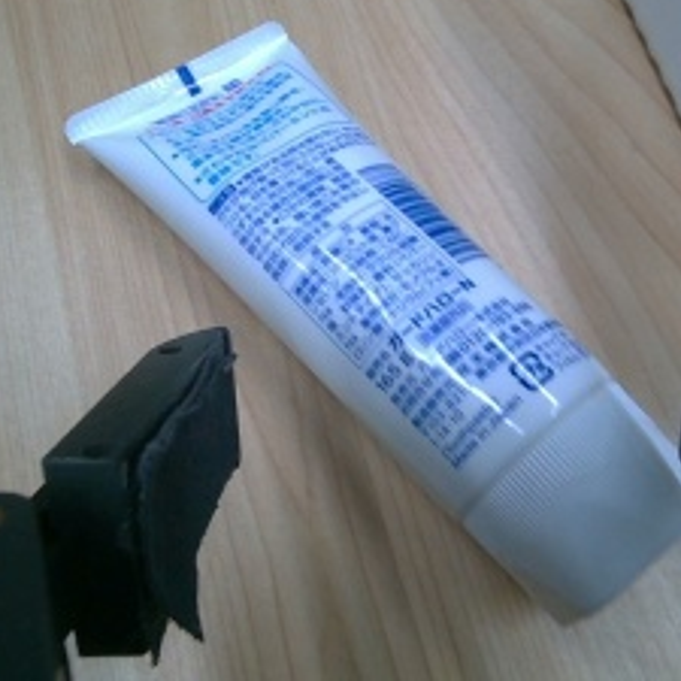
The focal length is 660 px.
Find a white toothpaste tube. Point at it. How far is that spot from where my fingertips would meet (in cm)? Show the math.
Where the fingertips would meet: at (456, 355), depth ≈ 11.2 cm
White toothpaste tube: at (497, 410), depth ≈ 10.8 cm
Ahead = object depth − fingertip depth = 10.8 − 11.2 = -0.4 cm
Right of the fingertips ≈ 0.6 cm
Down from the fingertips ≈ 0.9 cm
Straight-line distance = √(ahead² + right² + down²) = √((-0.4)² + 0.6² + 0.9²) = 1.2 cm
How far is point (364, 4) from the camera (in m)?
0.19
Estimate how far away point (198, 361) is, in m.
0.08
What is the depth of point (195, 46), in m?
0.18
